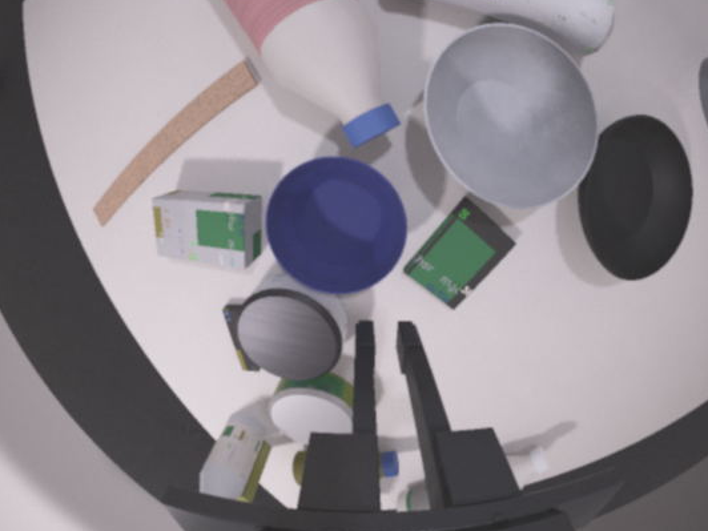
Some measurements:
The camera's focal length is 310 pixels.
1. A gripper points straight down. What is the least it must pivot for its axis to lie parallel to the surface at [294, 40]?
75°
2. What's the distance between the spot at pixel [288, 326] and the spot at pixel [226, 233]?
8 centimetres
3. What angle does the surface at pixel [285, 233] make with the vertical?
24°
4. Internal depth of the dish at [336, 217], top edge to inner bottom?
3 centimetres
